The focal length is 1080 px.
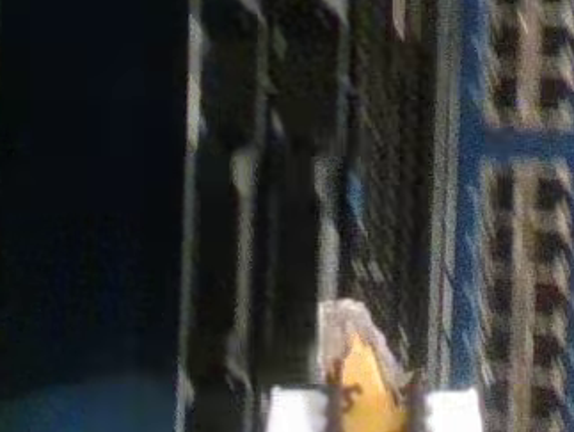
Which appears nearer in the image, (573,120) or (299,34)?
(573,120)

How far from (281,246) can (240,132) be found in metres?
0.038

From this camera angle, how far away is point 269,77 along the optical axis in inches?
13.16

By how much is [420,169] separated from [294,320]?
0.200 feet

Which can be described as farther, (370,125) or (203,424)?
(203,424)

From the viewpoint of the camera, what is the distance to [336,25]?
32.2 centimetres

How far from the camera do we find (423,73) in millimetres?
312

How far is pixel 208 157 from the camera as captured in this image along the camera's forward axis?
34.7 centimetres

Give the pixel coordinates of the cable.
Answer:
(365, 427)

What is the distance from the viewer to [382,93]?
12.48 inches

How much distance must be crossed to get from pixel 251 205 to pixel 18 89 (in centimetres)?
13.8

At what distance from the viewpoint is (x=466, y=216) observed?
0.314 meters

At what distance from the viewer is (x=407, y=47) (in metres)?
0.313

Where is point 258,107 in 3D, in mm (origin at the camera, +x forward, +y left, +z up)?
(336, 9, 34)

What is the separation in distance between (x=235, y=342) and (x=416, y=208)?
7.4cm

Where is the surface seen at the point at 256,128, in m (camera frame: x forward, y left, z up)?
(0.337, 0.009, 0.027)

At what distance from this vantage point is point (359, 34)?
0.319 meters
